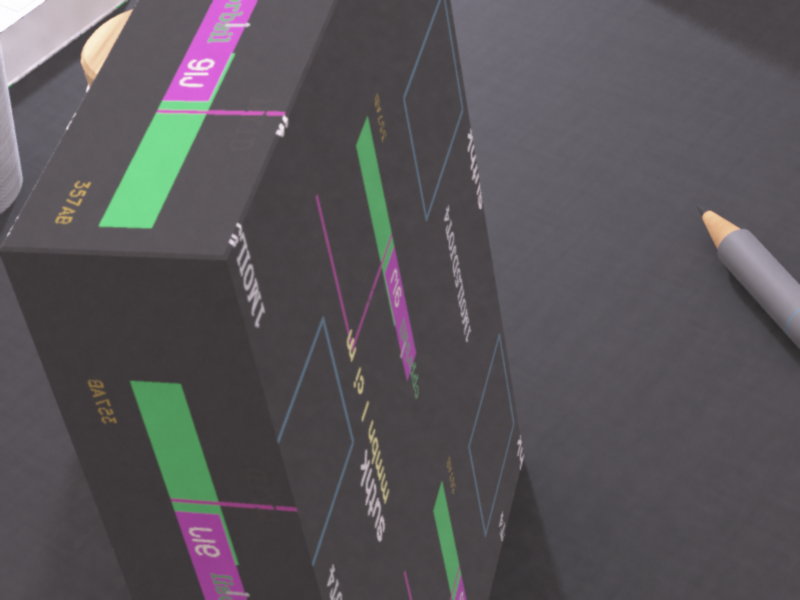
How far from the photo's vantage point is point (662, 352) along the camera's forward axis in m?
0.785

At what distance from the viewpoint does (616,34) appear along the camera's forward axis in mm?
951

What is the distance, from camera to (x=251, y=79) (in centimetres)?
48.0

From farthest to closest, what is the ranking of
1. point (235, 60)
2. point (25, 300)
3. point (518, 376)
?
point (518, 376), point (235, 60), point (25, 300)

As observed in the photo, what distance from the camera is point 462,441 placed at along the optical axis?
65.5 cm

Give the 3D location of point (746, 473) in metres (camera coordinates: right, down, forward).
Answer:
(0.130, 0.065, 0.731)

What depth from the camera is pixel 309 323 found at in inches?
19.31

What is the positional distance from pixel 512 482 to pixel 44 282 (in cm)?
32.0

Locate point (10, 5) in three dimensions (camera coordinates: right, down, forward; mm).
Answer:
(-199, -151, 998)

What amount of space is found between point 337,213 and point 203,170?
61mm

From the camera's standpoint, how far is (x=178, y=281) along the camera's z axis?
1.443 ft

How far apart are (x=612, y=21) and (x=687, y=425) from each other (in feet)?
0.910

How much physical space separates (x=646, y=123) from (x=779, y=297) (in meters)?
0.150

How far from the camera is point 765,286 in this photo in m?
0.783

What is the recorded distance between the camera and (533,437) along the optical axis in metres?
0.761

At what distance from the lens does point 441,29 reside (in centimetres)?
60.4

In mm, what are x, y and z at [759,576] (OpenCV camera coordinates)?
(128, 98, 695)

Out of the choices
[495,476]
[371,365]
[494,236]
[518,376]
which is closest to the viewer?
[371,365]

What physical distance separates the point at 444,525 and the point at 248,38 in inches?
8.11

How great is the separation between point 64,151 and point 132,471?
0.272 feet

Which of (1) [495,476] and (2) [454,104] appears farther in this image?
(1) [495,476]

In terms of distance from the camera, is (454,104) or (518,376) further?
(518,376)
